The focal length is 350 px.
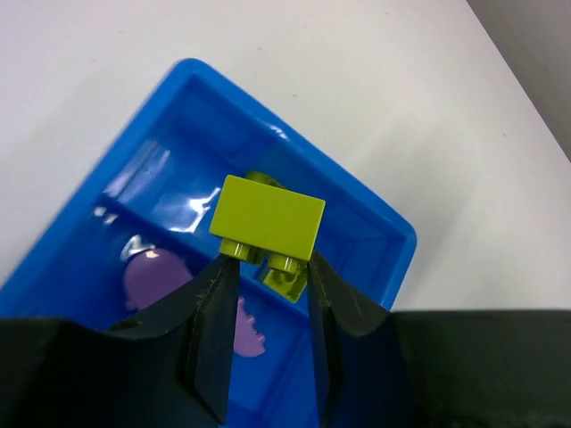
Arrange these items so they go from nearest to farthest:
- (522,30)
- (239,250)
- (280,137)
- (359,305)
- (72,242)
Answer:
(359,305)
(239,250)
(72,242)
(280,137)
(522,30)

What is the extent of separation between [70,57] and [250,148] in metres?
0.145

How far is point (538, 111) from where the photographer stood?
0.519 metres

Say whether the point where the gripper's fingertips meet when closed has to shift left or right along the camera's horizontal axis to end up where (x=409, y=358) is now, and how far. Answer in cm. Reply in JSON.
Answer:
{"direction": "right", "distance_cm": 1.9}

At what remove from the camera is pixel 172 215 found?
0.262 m

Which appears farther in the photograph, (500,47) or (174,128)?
(500,47)

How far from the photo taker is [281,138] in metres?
0.219

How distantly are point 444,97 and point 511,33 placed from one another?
18.3 cm

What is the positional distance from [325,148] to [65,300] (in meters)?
0.237

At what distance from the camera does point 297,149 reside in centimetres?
22.3

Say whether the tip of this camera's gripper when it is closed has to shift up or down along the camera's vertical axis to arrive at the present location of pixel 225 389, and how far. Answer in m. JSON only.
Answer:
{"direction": "down", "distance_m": 0.039}

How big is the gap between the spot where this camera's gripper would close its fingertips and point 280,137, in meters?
0.096

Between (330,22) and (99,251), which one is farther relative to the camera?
(330,22)

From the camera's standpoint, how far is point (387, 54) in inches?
14.61

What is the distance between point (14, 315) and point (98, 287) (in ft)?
0.237

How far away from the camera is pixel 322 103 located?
33.1 cm

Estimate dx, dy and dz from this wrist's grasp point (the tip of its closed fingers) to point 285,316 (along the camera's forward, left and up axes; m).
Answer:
(0.139, -0.004, -0.066)

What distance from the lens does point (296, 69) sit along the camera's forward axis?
0.323m

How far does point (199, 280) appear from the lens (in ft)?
0.348

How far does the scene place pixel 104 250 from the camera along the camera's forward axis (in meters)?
0.240

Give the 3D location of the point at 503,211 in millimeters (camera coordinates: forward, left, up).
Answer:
(423, -262, 3)

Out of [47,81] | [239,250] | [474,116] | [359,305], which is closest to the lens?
[359,305]

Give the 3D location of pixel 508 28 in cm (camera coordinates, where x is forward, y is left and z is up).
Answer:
(47.0, -29.9, 25.2)

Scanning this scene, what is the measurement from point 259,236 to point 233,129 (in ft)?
0.485

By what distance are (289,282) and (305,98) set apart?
0.169 meters

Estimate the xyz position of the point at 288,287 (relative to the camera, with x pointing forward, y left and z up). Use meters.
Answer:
(0.275, 0.000, -0.058)

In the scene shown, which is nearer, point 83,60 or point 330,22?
point 83,60
